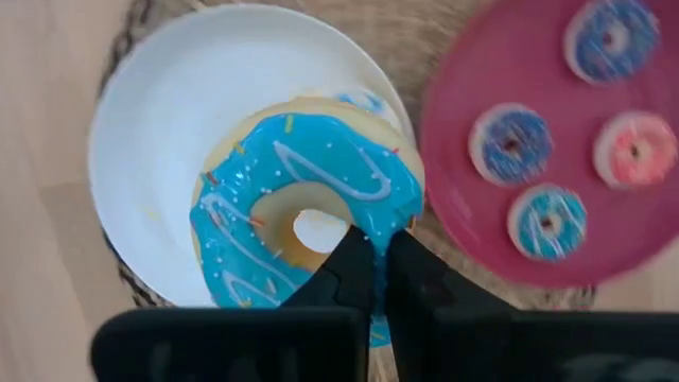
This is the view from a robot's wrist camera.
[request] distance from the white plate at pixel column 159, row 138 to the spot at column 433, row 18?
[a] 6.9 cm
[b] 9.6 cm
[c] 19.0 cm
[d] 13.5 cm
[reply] [c]
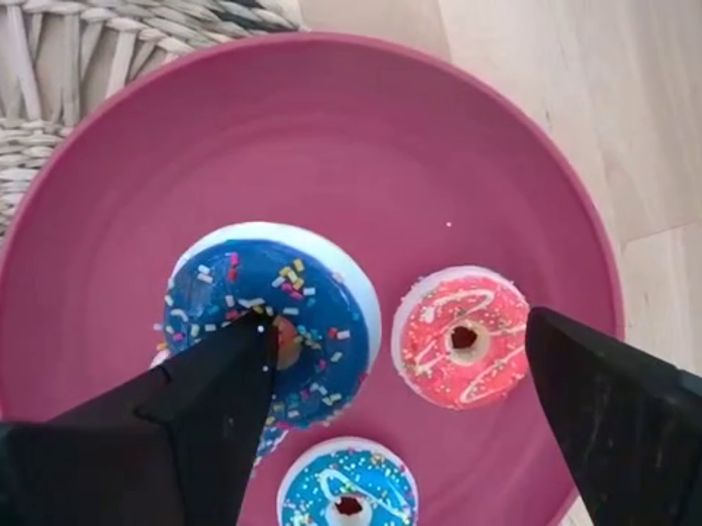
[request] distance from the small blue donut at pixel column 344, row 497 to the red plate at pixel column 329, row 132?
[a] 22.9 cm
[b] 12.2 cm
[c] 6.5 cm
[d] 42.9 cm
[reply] [b]
